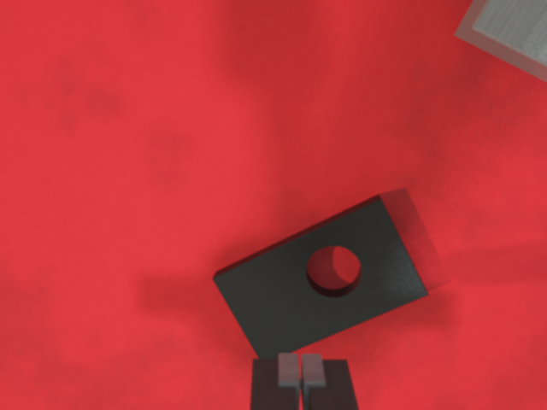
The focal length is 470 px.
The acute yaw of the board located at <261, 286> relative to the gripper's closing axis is 29°.
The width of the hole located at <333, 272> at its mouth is 0.023 m.
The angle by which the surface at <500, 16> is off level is 0°.
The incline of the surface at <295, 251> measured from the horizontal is 0°.
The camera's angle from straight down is 15°.
